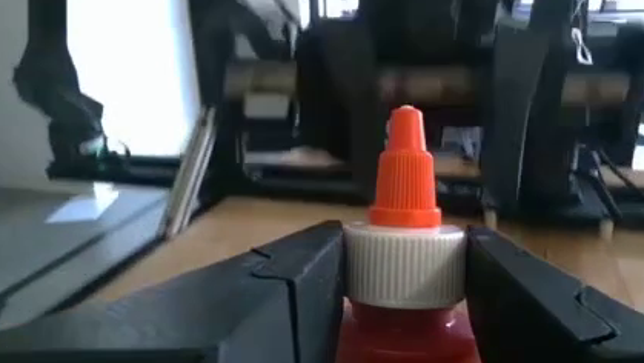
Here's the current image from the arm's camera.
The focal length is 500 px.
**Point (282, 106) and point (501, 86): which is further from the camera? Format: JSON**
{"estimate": "point (282, 106)"}

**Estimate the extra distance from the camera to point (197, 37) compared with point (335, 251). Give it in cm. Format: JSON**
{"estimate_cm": 45}

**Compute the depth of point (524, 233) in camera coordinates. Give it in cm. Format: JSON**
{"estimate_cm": 47}

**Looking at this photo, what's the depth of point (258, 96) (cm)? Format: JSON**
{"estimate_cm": 23}

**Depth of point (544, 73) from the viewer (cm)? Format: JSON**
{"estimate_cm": 19}

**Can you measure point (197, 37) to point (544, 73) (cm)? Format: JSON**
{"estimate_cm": 43}

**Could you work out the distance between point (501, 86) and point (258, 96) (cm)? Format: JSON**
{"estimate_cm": 11}

